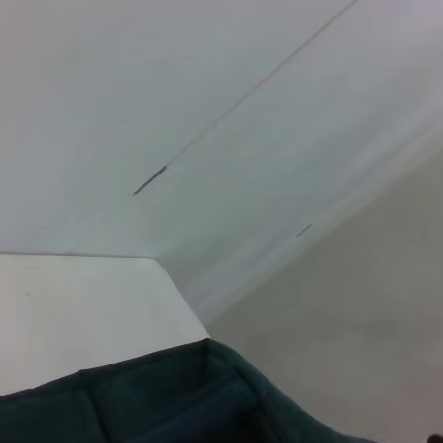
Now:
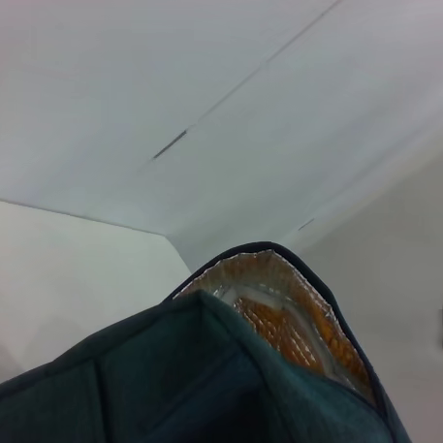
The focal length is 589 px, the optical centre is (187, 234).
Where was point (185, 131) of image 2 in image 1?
[166, 165]
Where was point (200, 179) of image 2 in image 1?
[183, 206]
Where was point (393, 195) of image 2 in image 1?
[393, 195]
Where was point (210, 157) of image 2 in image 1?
[192, 186]
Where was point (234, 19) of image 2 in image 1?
[201, 65]
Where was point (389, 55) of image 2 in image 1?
[375, 76]
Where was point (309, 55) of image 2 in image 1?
[288, 86]
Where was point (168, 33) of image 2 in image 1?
[130, 85]
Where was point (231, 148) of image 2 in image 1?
[213, 176]
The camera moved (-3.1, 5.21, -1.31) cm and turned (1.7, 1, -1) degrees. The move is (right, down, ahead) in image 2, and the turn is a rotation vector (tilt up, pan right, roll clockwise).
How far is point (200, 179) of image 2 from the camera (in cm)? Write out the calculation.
Match in image 1: (183, 206)
Lens distortion: small
Corrected for the turn = (183, 206) rotated by (-1.7, -1, 1) degrees = (173, 223)
Shift in y = 223 - 179 = 44 px
Pixels from centre = 223 - 234 = -11 px
Depth = (focal length × move down - pixels from centre × move ahead) / shift = (589 × 5.21 - (-11) × (-1.31)) / 44 = (3068.69 - 14.41) / 44 = 3054.28 / 44 = 69.4 cm
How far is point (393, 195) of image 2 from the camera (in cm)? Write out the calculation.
Match in image 1: (393, 195)
Lens distortion: small
Corrected for the turn = (393, 195) rotated by (-1.7, -1, 1) degrees = (382, 216)
Shift in y = 216 - 195 = 21 px
Pixels from centre = 216 - 234 = -18 px
Depth = (focal length × move down - pixels from centre × move ahead) / shift = (589 × 5.21 - (-18) × (-1.31)) / 21 = (3068.69 - 23.58) / 21 = 3045.11 / 21 = 145.0 cm
